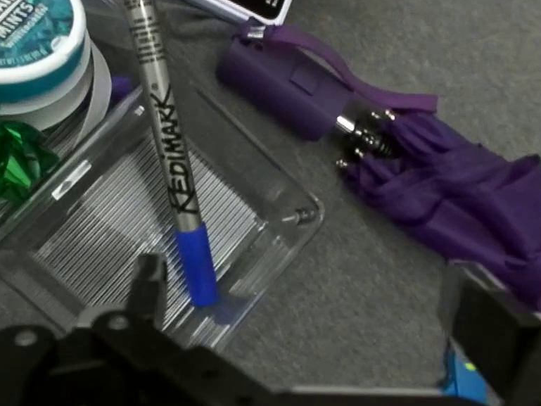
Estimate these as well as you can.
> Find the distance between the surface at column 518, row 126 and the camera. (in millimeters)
About 387 millimeters.
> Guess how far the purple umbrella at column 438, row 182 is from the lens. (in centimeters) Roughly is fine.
About 30 centimeters.
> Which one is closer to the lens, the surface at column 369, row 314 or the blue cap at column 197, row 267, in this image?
The blue cap at column 197, row 267.
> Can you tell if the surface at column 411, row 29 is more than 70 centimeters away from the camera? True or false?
False.
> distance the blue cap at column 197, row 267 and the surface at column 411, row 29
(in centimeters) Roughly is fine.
About 22 centimeters.
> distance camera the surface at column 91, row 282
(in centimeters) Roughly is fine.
About 28 centimeters.
